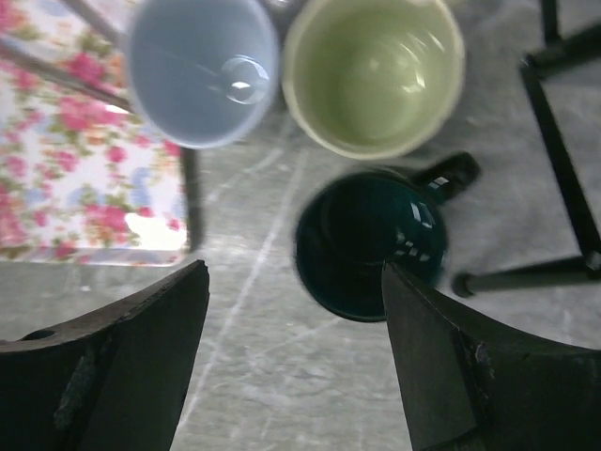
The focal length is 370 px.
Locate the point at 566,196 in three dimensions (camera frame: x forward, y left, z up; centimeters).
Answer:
(15.5, -11.0, 1.1)

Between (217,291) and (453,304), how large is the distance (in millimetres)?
264

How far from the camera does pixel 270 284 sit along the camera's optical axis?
0.32 metres

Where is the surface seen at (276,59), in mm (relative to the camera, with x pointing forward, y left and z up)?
(182, 15, 81)

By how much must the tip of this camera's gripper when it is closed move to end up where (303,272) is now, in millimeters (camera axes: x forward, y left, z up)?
(68, -3, -10)

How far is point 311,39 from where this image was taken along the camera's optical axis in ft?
0.65

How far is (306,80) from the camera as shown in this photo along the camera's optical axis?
210mm

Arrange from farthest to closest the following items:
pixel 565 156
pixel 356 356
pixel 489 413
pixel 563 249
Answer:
1. pixel 356 356
2. pixel 563 249
3. pixel 565 156
4. pixel 489 413

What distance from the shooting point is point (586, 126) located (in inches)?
9.80

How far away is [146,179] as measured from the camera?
0.31 metres

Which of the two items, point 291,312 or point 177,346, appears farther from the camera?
point 291,312

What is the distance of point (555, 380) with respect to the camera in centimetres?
4.6

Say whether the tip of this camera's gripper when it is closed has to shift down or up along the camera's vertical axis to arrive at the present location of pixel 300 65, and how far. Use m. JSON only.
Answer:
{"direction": "up", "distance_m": 0.103}

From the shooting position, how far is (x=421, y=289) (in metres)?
0.11

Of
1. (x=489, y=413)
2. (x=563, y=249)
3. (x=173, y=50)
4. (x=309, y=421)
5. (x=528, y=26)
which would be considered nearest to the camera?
(x=489, y=413)

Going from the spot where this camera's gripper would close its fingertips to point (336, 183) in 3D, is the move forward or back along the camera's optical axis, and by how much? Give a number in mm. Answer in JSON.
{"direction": "forward", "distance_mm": 55}

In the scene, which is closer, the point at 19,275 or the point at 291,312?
the point at 291,312

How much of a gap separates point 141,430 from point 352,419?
0.29 metres

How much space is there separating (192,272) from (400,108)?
0.20 meters

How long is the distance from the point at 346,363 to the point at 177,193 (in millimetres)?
206

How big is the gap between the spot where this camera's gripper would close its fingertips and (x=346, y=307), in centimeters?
8.6

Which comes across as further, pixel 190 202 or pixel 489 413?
pixel 190 202

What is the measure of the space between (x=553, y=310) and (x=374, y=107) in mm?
208

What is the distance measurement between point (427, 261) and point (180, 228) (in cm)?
20.6

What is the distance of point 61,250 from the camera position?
34.1 cm

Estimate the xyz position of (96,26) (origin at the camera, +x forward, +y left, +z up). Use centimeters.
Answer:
(28.6, 16.5, 15.4)

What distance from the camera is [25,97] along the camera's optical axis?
12.21 inches
